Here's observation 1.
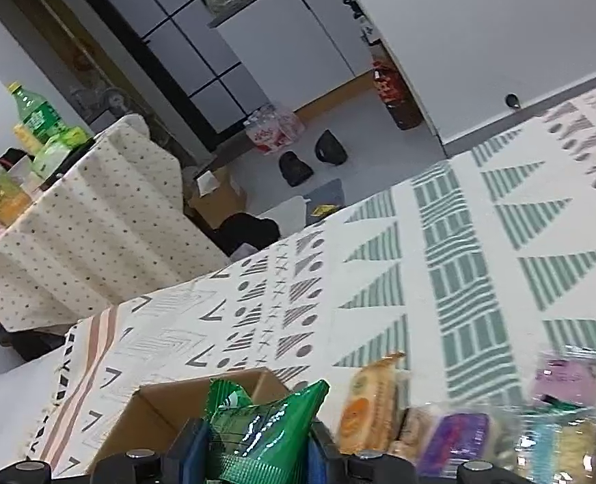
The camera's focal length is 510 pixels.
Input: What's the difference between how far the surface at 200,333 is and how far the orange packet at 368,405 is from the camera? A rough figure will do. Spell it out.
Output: Three hundred seventeen millimetres
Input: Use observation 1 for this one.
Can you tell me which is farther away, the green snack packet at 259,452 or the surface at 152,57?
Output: The surface at 152,57
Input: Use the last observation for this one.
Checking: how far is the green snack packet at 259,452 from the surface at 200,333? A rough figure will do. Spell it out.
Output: Five hundred sixty-seven millimetres
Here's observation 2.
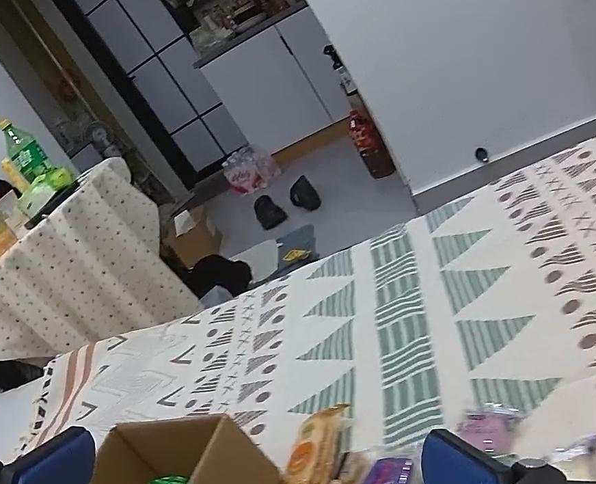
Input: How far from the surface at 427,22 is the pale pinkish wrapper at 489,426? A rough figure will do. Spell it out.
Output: One thousand three hundred thirty-six millimetres
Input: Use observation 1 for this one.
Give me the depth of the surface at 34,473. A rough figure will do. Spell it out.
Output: Seventy-eight millimetres
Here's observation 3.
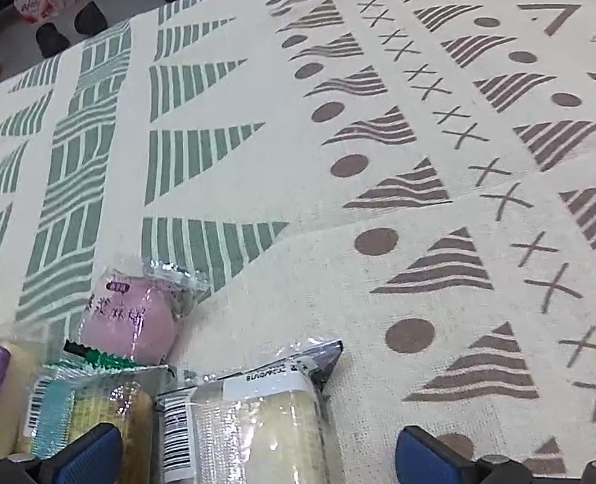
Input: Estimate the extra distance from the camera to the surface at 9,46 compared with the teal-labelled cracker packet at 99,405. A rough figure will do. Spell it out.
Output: One thousand nine hundred eight millimetres
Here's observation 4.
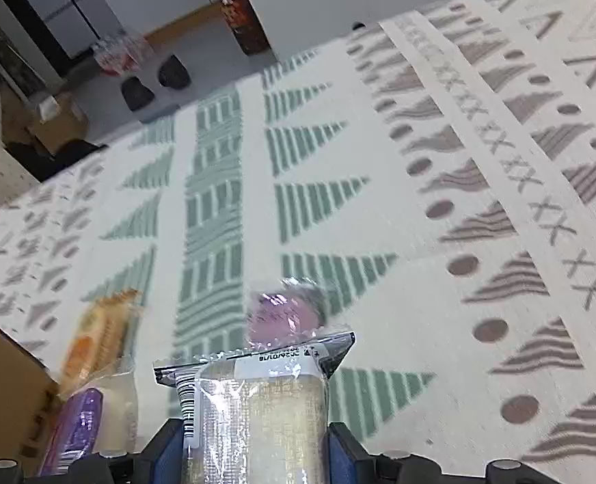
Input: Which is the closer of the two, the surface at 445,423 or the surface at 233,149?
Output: The surface at 445,423
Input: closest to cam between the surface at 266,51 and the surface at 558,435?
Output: The surface at 558,435
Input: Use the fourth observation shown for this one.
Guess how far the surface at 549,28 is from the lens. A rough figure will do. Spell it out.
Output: Three hundred ninety-two millimetres
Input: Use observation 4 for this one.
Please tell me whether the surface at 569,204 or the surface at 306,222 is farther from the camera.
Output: The surface at 306,222
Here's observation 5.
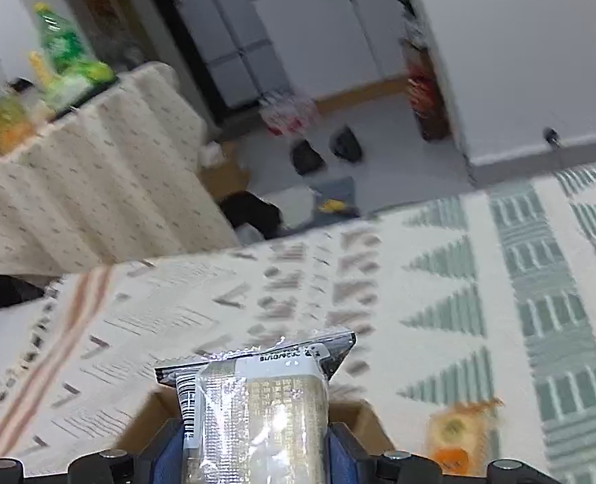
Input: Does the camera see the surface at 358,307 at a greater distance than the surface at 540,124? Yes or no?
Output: No
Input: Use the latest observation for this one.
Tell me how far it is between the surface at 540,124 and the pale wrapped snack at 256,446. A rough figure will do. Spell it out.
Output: One thousand five hundred twenty millimetres
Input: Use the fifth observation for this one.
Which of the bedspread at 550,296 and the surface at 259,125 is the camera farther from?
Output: The surface at 259,125
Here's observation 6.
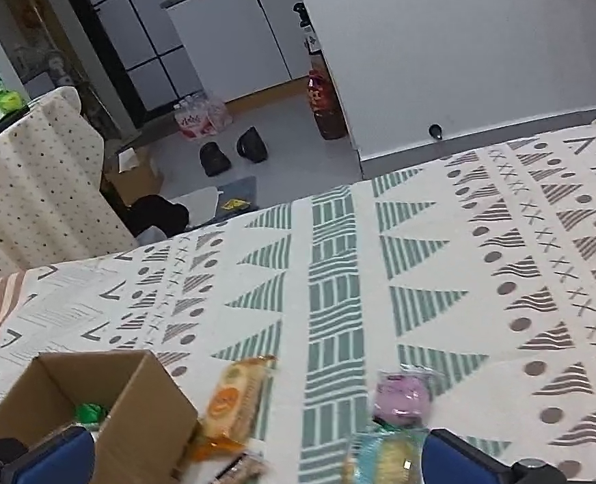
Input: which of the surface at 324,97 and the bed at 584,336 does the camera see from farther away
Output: The surface at 324,97
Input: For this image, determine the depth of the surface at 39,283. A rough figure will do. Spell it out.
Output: Eight hundred twenty-three millimetres
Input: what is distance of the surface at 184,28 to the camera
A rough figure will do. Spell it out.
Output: Two thousand five hundred ninety-four millimetres
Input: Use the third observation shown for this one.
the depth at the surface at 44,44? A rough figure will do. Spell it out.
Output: One thousand seven hundred thirty-five millimetres
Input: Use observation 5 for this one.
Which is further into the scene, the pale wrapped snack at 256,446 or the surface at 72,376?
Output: The surface at 72,376
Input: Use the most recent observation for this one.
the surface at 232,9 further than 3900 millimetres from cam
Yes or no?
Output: No
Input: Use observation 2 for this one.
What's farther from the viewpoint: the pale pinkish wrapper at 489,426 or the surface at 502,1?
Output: The surface at 502,1
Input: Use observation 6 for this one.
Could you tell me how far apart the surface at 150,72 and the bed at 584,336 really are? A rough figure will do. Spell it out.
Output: Three thousand three hundred eighty-three millimetres
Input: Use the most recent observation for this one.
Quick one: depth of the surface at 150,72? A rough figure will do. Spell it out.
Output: Three thousand two hundred sixty millimetres
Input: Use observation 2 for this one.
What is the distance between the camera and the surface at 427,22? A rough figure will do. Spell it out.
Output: One thousand three hundred eighty-six millimetres
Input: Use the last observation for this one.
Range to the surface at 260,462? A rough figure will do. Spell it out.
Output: Three hundred fifty-eight millimetres
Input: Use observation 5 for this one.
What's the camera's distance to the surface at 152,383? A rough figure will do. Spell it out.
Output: Four hundred ninety-seven millimetres
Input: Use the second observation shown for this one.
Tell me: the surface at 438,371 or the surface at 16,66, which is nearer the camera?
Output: The surface at 438,371
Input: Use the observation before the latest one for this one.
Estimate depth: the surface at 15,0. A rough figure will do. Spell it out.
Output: One thousand four hundred one millimetres
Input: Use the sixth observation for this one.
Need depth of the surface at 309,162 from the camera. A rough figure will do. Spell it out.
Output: One thousand nine hundred sixty-six millimetres
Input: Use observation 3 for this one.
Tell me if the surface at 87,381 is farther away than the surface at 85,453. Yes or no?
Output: Yes
